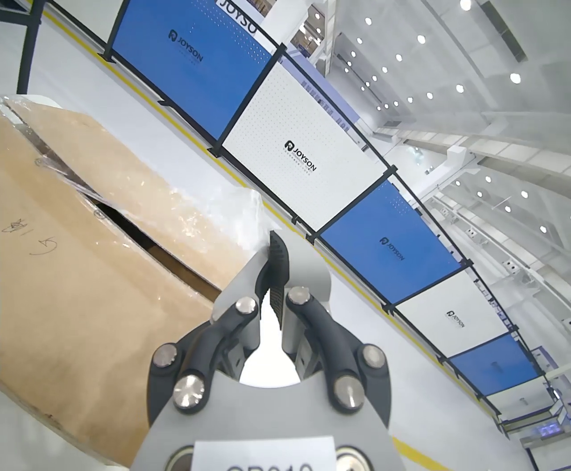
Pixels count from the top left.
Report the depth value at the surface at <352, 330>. Approximately 192.4 cm.
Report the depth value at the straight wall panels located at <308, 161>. Approximately 223.0 cm.
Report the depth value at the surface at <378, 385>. Approximately 6.2 cm.
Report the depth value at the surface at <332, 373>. Approximately 6.1 cm.
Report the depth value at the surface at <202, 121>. Approximately 215.5 cm.
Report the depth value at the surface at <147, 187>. Approximately 25.1 cm.
